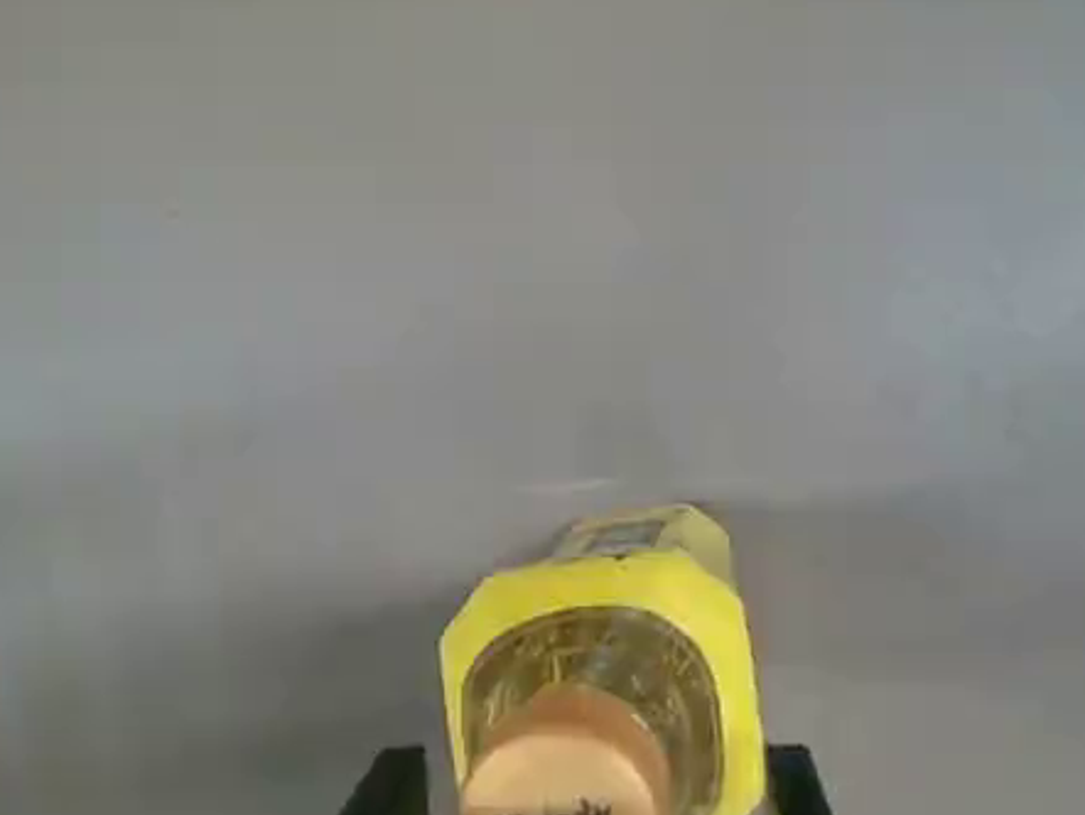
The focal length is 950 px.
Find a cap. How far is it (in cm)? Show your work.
Position in the image: (565, 808)
Endpoints: (462, 810), (668, 810)
Span in the image = 668 - 462 = 206 px
Real span ~ 2.9 cm
Distance from the camera = focal length * real span / span in the image = 950 * 2.9 / 206 = 13.4 cm
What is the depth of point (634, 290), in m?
0.347
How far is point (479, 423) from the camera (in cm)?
35.0
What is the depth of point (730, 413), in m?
0.345
